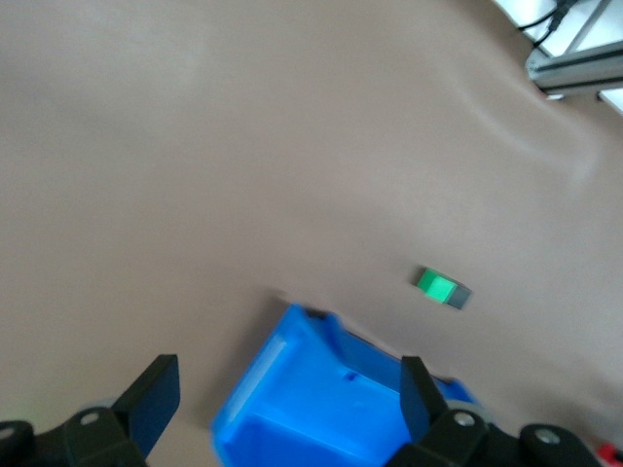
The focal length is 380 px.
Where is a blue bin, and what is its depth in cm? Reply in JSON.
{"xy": [314, 403], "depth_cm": 64.0}
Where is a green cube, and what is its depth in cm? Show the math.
Position in the image: (438, 287)
Opposite edges: (421, 278), (451, 295)
Size in the image = √((451 - 421)² + (295 - 278)²) = 34 px
Physical size ≈ 5.1 cm
Distance = focal length · physical size / size in the image = 380 · 5.1 / 34 = 57.0 cm
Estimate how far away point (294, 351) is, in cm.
60.5
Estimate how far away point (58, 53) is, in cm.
46.3
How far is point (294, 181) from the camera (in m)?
0.536
